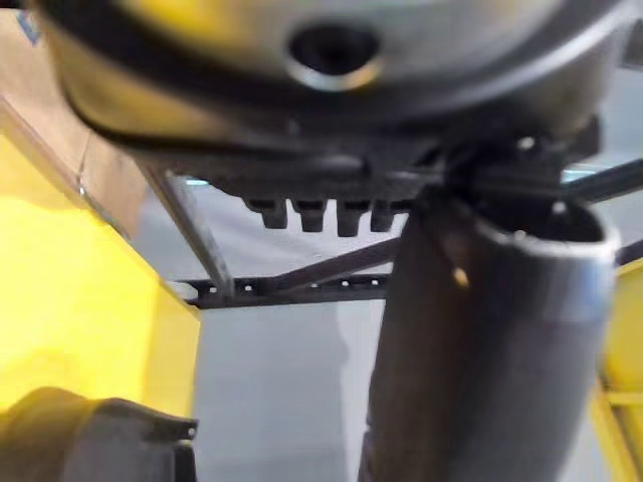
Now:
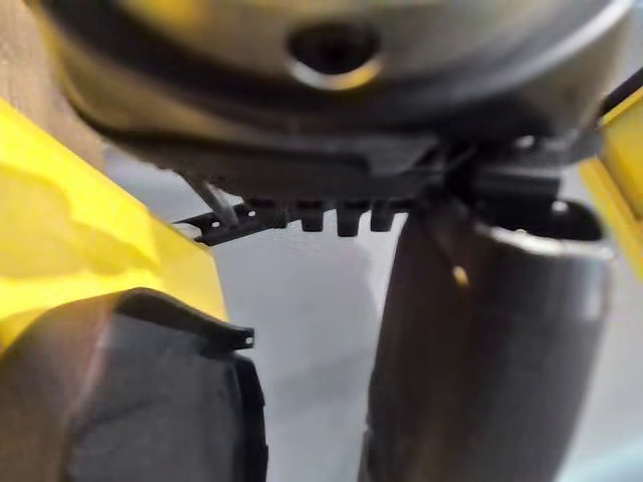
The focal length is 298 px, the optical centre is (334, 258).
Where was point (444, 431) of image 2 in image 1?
on the gripper
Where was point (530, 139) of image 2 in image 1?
on the gripper
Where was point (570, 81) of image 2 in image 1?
on the gripper
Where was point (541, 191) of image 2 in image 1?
on the gripper
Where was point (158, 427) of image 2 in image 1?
out of view
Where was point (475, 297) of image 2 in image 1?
on the gripper
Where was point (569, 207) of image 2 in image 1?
on the gripper
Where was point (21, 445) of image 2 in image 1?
out of view
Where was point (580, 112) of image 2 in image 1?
on the gripper
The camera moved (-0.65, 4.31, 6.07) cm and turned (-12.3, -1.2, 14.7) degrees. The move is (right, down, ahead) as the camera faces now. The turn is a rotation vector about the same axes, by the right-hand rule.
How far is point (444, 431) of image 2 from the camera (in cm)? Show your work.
Same point in image 1: it moves with the camera, so can't triangulate
Estimated depth ≈ 5.1 cm
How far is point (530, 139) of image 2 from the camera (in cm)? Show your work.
Same point in image 1: it moves with the camera, so can't triangulate
Estimated depth ≈ 4.9 cm
